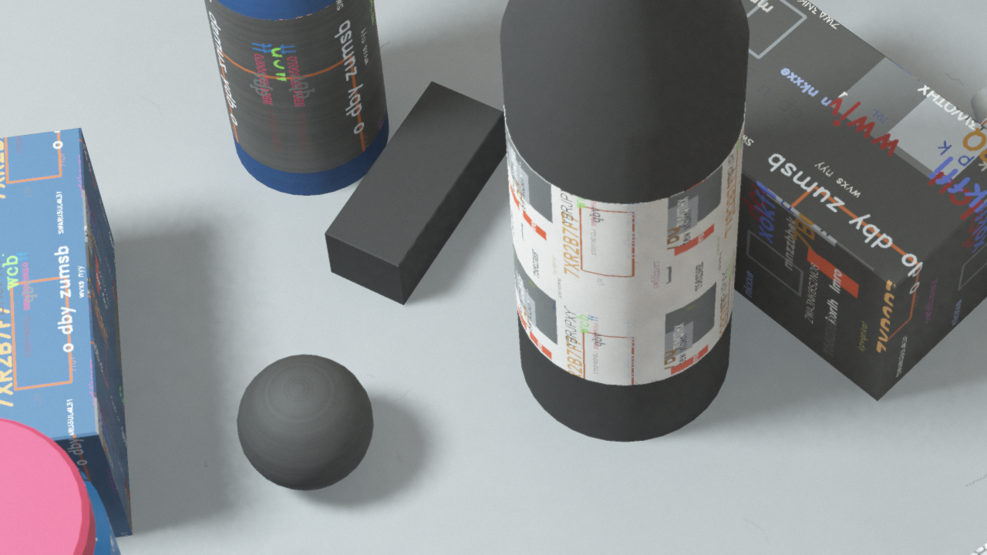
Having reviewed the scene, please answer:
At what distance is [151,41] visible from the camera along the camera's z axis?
1059 millimetres

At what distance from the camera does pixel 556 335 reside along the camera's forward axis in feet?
2.979

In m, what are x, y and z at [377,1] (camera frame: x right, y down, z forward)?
(-0.046, -0.110, 1.066)

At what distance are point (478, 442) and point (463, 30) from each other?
0.185m

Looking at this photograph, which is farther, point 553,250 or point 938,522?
point 938,522

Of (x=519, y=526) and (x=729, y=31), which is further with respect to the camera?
(x=519, y=526)

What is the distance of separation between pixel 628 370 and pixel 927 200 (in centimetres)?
11.7

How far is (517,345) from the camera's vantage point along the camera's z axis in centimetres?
97.6

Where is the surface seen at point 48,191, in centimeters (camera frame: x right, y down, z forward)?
(-15.4, -3.0, 93.2)

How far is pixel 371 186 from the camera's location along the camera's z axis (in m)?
0.984

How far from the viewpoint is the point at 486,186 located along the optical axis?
3.330 feet

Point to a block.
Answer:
(416, 193)

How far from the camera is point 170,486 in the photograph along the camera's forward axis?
37.44 inches

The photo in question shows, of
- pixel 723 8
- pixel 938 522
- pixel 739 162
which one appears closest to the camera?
pixel 723 8

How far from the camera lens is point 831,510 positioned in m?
0.935

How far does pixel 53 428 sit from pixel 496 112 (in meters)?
0.218

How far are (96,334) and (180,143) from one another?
140 millimetres

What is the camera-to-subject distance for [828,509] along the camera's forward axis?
3.068ft
